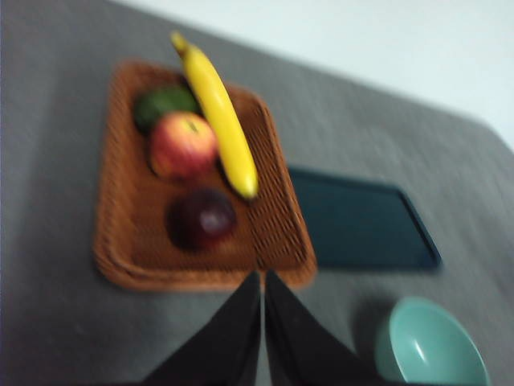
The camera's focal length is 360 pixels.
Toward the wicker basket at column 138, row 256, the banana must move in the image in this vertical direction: down.
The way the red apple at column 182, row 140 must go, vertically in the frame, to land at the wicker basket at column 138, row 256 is down.
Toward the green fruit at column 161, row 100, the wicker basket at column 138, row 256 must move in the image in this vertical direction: up.
